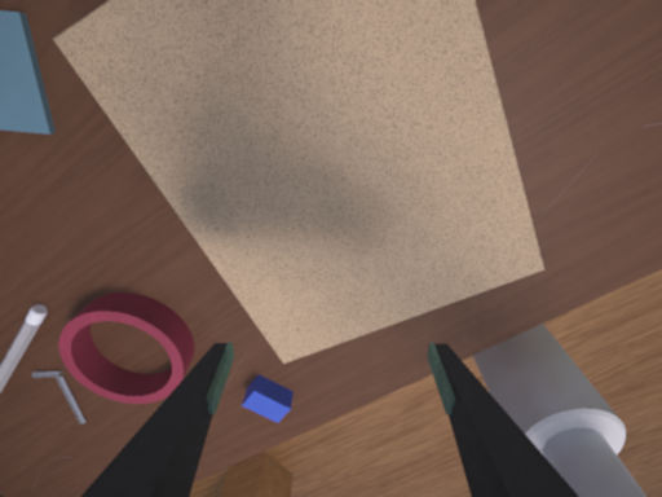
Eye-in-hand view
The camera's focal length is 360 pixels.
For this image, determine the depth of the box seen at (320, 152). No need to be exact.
187 millimetres or so.
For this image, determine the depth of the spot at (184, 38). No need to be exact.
165 millimetres or so.
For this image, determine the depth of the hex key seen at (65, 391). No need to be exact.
319 millimetres or so.
